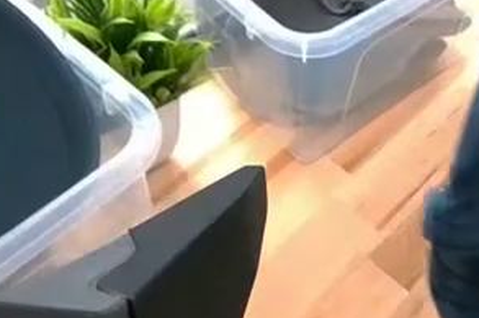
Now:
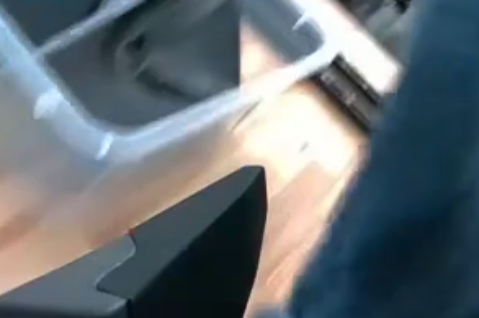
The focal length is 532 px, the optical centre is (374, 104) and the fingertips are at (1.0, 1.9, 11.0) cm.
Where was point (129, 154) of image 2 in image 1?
[328, 48]
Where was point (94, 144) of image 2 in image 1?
[296, 46]
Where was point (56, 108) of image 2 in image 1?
[264, 28]
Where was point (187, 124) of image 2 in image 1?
[379, 16]
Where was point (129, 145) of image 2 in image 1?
[326, 41]
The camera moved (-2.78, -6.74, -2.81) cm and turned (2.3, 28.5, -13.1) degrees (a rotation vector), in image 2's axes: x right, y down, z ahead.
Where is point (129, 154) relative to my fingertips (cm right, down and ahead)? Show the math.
Same point in image 1: (328, 48)
Lens distortion: small
Corrected for the turn = (328, 48) rotated by (-2.3, -28.5, 13.1) degrees = (42, 17)
Disparity in y = 17 - 154 = -137 px
Pixels from centre = 17 - 104 = -87 px
Depth = (focal length × move down - pixels from centre × move ahead) / disparity = (532 × (-6.74) - (-87) × (-2.81)) / (-137) = (-3585.68 - 244.47) / (-137) = -3830.15 / (-137) = 28.0 cm
Right of the camera = (x - centre x) × depth / focal length = (129 - 374) × 28.0 / 532 = -12.9 cm
Down from the camera = (y - centre y) × depth / focal length = (154 - 104) × 28.0 / 532 = 2.6 cm
Offset = (right, down, depth) - fingertips = (-12.9, 2.6, 28.0) - (1.0, 1.9, 11.0) = (-13.9, 0.7, 17.0) cm
Is that point where the fingertips would close? no
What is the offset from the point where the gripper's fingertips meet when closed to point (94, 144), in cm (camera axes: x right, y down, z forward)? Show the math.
Same point in image 1: (296, 46)
Lens distortion: small
Corrected for the turn = (296, 46) rotated by (-2.3, -28.5, 13.1) degrees = (-2, 2)
Disparity in y = 2 - 144 = -142 px
Pixels from centre = 2 - 104 = -102 px
Depth = (focal length × move down - pixels from centre × move ahead) / disparity = (532 × (-6.74) - (-102) × (-2.81)) / (-142) = (-3585.68 - 286.62) / (-142) = -3872.3 / (-142) = 27.3 cm
Right of the camera = (x - centre x) × depth / focal length = (94 - 374) × 27.3 / 532 = -14.4 cm
Down from the camera = (y - centre y) × depth / focal length = (144 - 104) × 27.3 / 532 = 2.1 cm
Offset = (right, down, depth) - fingertips = (-14.4, 2.1, 27.3) - (1.0, 1.9, 11.0) = (-15.4, 0.2, 16.3) cm
Is that point where the fingertips would close? no
